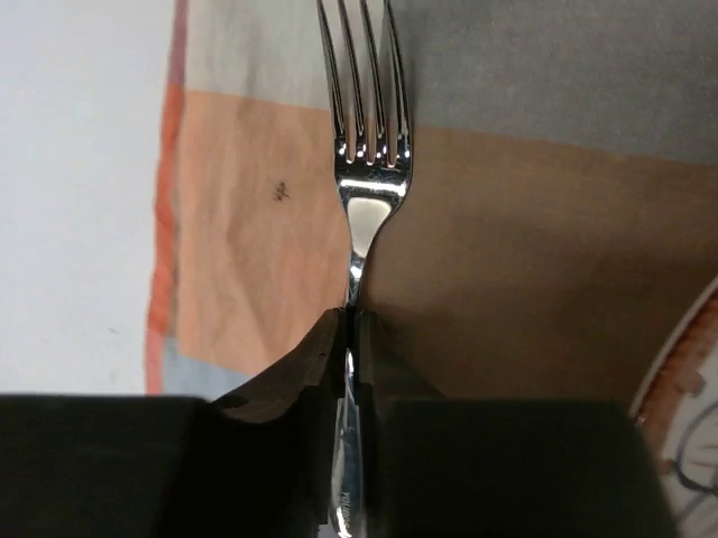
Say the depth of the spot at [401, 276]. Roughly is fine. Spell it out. Thirteen centimetres.
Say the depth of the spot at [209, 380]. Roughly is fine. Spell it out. Eighteen centimetres.
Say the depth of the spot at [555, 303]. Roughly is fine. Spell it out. Twelve centimetres.
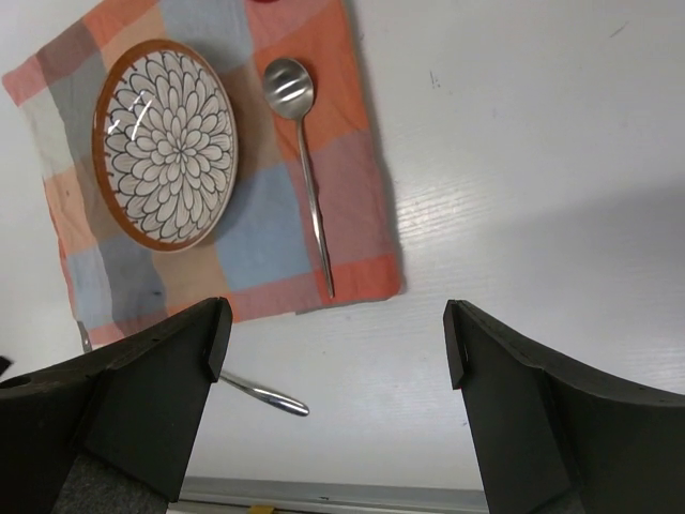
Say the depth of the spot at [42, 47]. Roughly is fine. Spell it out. Fifty-two centimetres.
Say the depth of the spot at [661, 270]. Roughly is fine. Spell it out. Twenty-seven centimetres.
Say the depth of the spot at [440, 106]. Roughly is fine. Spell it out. Thirty-two centimetres.
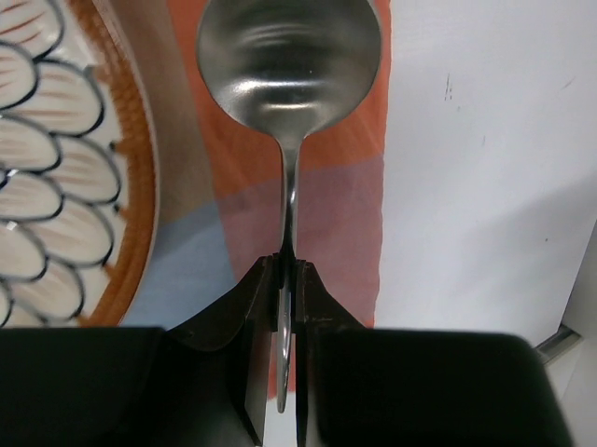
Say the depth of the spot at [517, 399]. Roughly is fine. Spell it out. Three centimetres.
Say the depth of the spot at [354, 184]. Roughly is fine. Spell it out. Nineteen centimetres.
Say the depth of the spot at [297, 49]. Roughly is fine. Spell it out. Ten centimetres.
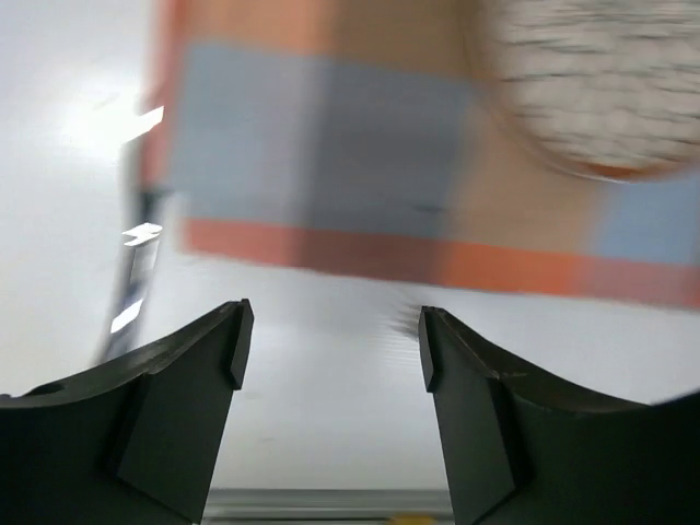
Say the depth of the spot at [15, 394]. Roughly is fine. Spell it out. Twenty-nine centimetres.
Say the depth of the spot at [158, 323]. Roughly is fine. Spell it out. Twenty-nine centimetres.
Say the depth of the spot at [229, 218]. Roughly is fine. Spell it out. Twenty-seven centimetres.
